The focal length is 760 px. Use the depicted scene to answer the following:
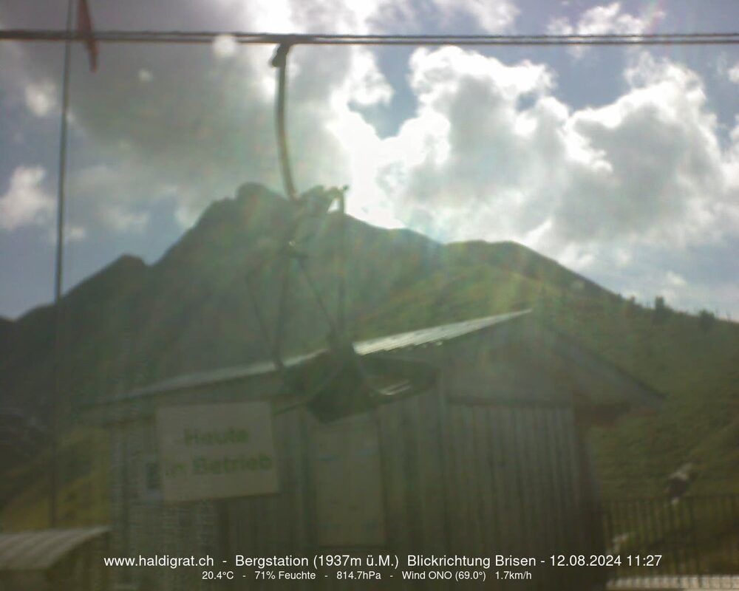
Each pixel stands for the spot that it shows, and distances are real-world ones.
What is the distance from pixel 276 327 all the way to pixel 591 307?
3617 cm

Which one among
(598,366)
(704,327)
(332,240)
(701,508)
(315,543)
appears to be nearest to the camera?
(332,240)

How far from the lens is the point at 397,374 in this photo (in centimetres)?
735

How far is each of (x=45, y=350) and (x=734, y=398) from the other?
61.0m

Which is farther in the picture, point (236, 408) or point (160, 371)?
point (160, 371)

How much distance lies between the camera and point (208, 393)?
34.6ft

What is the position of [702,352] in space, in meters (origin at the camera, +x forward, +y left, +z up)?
(31.25, -13.64, -2.35)

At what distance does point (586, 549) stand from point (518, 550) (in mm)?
2084

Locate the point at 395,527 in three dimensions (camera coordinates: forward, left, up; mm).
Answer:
(8094, -278, -2466)

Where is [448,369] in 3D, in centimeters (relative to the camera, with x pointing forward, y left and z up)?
(844, -87, -81)

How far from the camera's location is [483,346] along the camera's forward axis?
29.0 ft

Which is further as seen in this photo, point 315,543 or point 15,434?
point 15,434

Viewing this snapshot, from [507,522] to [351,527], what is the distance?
188cm

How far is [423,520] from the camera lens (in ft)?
26.4

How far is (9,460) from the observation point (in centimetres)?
3741

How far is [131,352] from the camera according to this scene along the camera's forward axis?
51.5 meters

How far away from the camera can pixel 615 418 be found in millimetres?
11844

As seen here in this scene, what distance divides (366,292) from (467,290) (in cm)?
2481

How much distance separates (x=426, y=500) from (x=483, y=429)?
1.28 meters

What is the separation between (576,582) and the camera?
10.3 meters

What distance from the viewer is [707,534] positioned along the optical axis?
1525 cm

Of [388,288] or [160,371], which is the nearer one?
[160,371]

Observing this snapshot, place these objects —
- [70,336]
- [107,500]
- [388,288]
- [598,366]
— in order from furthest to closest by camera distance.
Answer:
[388,288], [70,336], [107,500], [598,366]
